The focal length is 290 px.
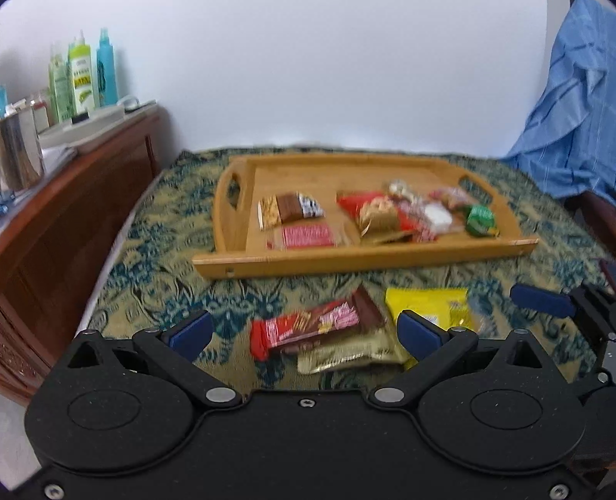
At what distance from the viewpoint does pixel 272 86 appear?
542mm

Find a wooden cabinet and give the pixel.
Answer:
(58, 215)

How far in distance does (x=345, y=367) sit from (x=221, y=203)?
197mm

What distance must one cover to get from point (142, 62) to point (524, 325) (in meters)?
0.773

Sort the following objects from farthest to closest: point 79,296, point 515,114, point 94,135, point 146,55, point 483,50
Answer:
point 515,114
point 483,50
point 146,55
point 94,135
point 79,296

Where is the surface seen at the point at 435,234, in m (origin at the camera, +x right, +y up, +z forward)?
(0.136, 0.009, 0.285)

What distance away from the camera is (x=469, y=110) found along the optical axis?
0.600 meters

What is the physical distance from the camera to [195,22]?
428mm

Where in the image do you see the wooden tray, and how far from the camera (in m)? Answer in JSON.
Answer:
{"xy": [365, 256], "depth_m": 0.243}

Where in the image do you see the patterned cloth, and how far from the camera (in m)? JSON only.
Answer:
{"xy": [154, 246], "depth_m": 0.297}

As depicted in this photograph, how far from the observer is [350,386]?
6.96 inches

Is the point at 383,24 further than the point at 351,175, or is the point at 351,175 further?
the point at 383,24

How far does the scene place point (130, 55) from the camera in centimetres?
43.8

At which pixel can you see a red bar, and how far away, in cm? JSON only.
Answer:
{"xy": [308, 327], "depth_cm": 18.9}

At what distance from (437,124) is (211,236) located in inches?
23.99

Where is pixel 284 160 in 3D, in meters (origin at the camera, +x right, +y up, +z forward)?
(-0.035, 0.128, 0.432)

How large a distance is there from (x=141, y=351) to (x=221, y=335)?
0.135 meters

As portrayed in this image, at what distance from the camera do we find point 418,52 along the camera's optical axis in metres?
0.511

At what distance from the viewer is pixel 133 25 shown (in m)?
0.397

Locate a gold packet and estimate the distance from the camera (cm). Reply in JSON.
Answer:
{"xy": [346, 352], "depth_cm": 18.2}

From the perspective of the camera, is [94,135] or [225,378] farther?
[94,135]

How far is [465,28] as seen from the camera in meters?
0.465
